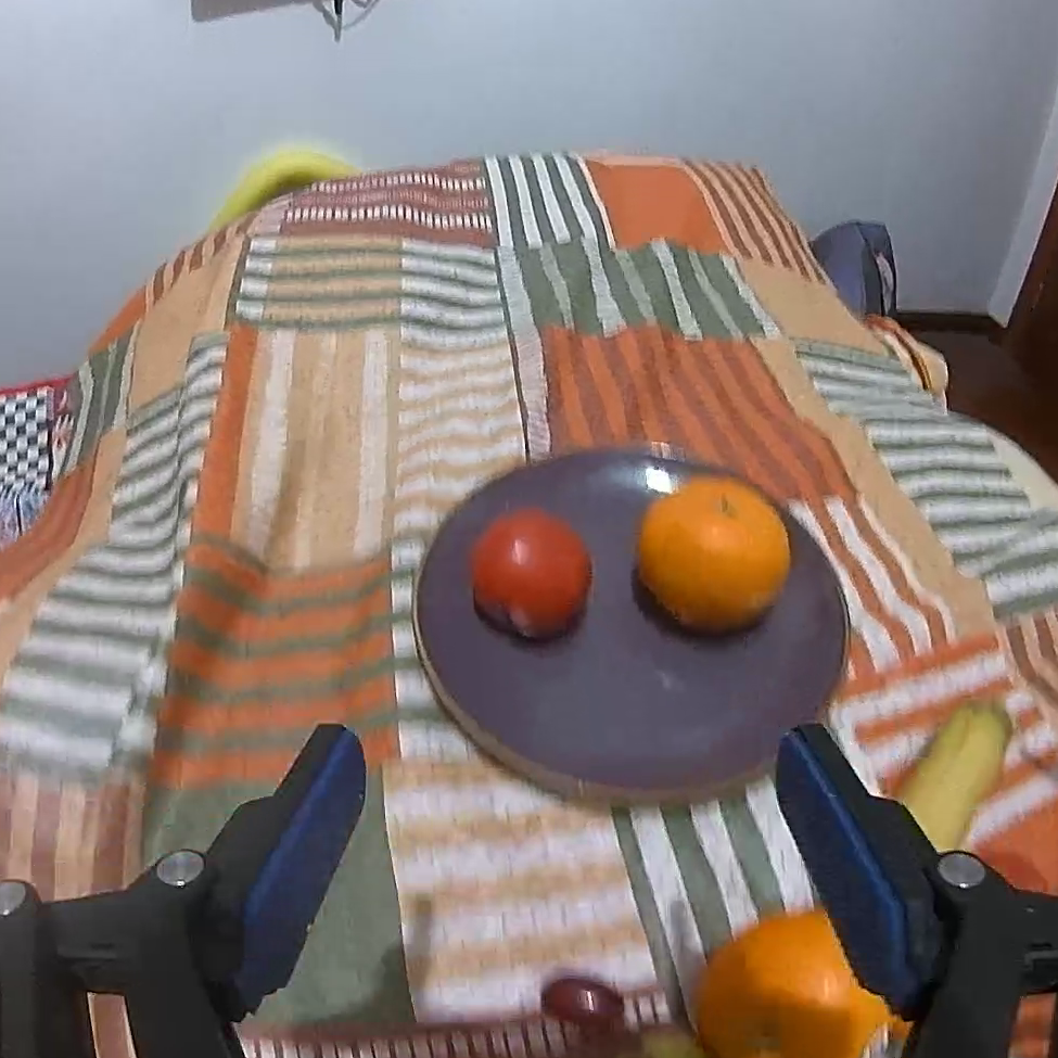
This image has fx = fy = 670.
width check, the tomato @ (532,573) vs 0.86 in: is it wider yes
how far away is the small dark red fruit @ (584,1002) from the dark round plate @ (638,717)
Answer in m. roughly 0.119 m
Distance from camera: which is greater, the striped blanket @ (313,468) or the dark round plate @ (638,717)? the striped blanket
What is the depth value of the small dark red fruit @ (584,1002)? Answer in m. roughly 0.178 m
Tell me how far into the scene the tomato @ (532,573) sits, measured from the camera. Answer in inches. roughly 10.5 in
